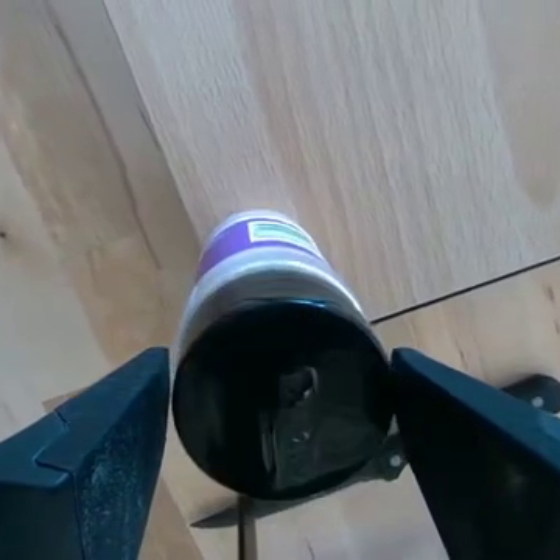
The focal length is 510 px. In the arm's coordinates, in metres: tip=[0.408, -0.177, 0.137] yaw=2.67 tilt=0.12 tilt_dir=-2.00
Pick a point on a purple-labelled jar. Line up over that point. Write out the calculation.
Purple-labelled jar: at (260, 265)
Where the gripper would land: (283, 367)
Offset right in the picture ≈ -0.005 m
Offset up in the picture ≈ 0.020 m
Picture right, in the arm's axes = (cos(yaw), sin(yaw)) = (cos(2.67), sin(2.67)) = (-0.891, 0.454)
Picture up, in the arm's axes = (-sin(yaw), cos(yaw)) = (-0.454, -0.891)
Move = offset right × picture right + offset up × picture up = -0.005 × (-0.891, 0.454) + 0.020 × (-0.454, -0.891) = (-0.005, -0.020) m
New position = tip + move = (0.408, -0.177) + (-0.005, -0.020) = (0.403, -0.197) m
Distance to move = √((-0.005)² + (-0.020)²) = 0.021 m
Lined up to begin with (within 0.02 m)? 0.021 ≥ 0.02, so no
